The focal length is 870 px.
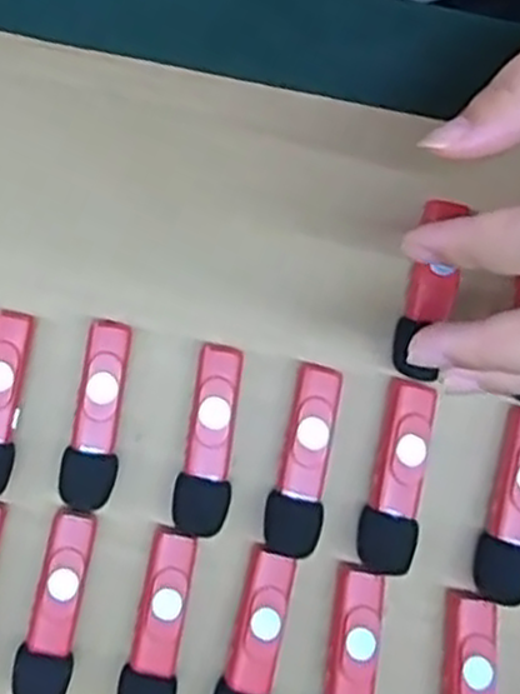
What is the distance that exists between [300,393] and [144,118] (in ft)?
0.392

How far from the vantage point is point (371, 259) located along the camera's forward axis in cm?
33.6

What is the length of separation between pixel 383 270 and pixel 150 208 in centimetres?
9.1

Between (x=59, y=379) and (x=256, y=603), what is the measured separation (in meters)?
0.104

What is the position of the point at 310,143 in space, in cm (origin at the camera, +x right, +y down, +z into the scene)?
(2.0, -7.9, 33.4)

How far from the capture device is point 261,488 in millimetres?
339

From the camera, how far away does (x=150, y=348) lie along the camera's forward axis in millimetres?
336

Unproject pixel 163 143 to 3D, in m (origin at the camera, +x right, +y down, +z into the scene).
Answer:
(-0.038, -0.079, 0.331)

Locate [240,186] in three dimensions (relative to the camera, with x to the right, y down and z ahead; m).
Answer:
(-0.007, -0.062, 0.335)

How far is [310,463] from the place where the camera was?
32.2 cm

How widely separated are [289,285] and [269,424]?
52 mm

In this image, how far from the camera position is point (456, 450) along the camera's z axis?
1.139ft

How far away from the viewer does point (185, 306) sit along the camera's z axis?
337mm

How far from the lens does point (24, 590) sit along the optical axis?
0.333 m

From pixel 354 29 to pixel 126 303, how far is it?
141 millimetres

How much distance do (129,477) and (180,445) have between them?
22 mm

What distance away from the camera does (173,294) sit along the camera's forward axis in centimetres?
33.7

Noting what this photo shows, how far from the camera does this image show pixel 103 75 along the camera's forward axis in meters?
0.325
